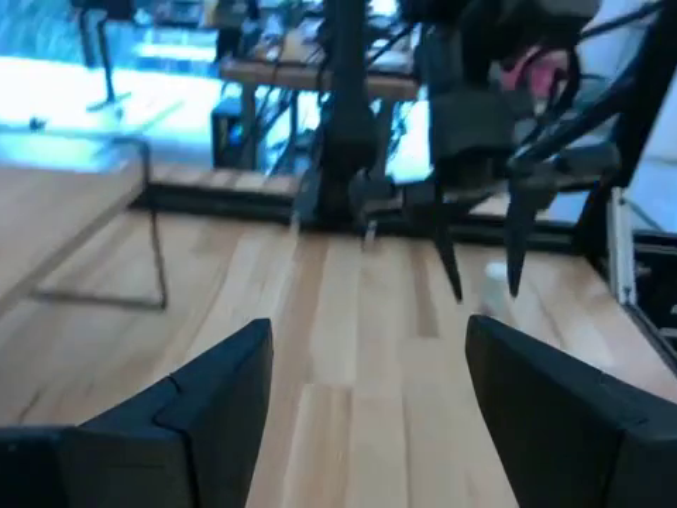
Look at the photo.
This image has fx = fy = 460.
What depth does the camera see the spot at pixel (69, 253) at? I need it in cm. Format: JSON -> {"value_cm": 30.3}
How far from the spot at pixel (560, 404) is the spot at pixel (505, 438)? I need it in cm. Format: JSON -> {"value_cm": 2.2}
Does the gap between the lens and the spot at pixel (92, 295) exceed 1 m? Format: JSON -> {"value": false}
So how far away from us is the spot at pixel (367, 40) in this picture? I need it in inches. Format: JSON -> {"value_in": 22.5}
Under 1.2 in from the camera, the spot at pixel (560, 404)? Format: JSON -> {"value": false}
